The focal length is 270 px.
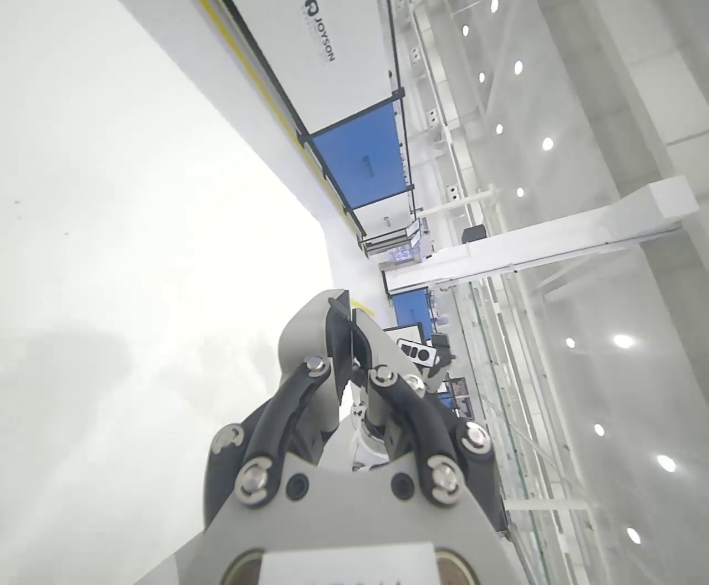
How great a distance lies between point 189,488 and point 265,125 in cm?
207.3

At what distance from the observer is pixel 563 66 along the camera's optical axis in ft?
11.242

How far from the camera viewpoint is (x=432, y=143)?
5.655m

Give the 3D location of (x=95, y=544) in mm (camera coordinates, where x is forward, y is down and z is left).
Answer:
(167, 167, 183)

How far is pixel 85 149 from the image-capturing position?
21.5cm

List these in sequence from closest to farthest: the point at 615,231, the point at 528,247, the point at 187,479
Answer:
the point at 187,479 → the point at 615,231 → the point at 528,247

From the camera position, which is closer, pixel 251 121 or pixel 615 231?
pixel 251 121

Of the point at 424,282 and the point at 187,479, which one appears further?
the point at 424,282

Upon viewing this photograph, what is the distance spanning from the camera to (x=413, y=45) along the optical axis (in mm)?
5531

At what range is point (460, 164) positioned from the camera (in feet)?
18.614

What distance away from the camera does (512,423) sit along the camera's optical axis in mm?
5151

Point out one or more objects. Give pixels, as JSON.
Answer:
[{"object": "zip tie", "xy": [339, 305]}]

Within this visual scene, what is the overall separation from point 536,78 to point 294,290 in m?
5.840

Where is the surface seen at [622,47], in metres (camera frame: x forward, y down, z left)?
(2.611, -2.985, -3.086)

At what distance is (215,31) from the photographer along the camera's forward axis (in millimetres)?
1310

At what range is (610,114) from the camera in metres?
3.054

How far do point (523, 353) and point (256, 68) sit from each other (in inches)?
242.39

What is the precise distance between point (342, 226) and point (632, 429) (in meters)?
4.945
